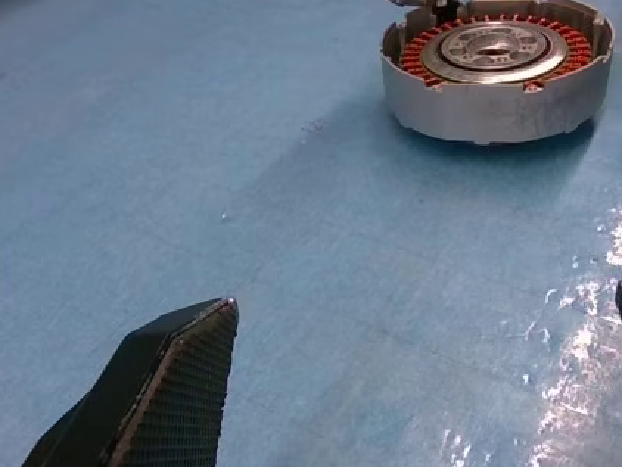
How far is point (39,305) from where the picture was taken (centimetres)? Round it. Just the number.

22

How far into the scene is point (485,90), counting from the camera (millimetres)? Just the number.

218

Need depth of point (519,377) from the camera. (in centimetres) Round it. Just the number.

16

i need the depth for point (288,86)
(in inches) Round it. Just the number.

12

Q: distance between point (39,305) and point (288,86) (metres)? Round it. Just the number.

0.17

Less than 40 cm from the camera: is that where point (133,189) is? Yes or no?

yes

